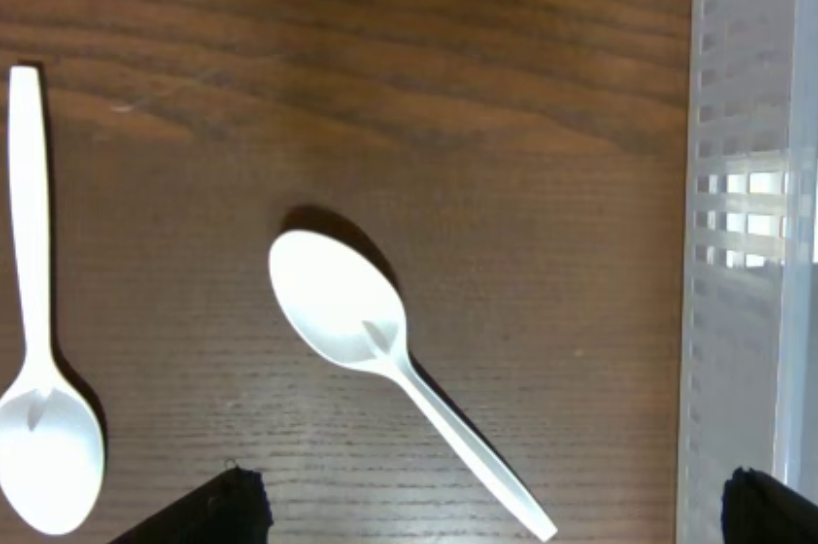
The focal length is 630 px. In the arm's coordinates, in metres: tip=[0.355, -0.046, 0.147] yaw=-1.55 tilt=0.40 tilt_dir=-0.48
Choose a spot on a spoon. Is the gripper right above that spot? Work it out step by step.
Spoon: pixel (339, 300)
Spot straight below the gripper: (406, 326)
Error right in the picture ≈ -0.025 m
Error up in the picture ≈ 0.011 m
Picture right, in the arm's axes = (cos(yaw), sin(yaw)) = (cos(-1.55), sin(-1.55)) = (0.021, -1.000)
Picture up, in the arm's axes = (-sin(yaw), cos(yaw)) = (1.000, 0.021)
Move = error right × picture right + error up × picture up = -0.025 × (0.021, -1.000) + 0.011 × (1.000, 0.021) = (0.010, 0.025) m
New position = tip + move = (0.355, -0.046) + (0.010, 0.025) = (0.365, -0.021) m
Length of the move = √(0.010² + 0.025²) = 0.027 m
Lined up (within 0.02 m)? 0.027 ≥ 0.02, so no
